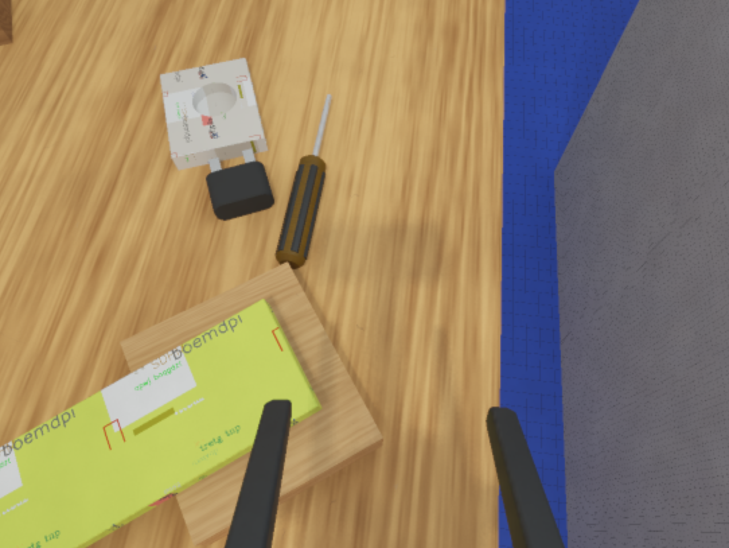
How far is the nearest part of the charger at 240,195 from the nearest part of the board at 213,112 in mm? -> 5
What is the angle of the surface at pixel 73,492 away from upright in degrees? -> 82
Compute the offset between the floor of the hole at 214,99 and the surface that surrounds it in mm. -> 9
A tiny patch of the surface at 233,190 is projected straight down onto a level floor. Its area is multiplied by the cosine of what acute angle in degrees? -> 0
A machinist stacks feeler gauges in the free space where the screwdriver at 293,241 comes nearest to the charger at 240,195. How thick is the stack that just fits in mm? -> 10
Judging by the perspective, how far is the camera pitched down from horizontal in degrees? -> 64
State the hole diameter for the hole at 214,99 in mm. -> 30
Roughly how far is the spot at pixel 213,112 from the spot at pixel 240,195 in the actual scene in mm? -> 85
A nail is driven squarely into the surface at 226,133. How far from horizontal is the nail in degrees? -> 90
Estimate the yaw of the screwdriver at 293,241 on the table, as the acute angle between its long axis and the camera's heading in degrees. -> 11
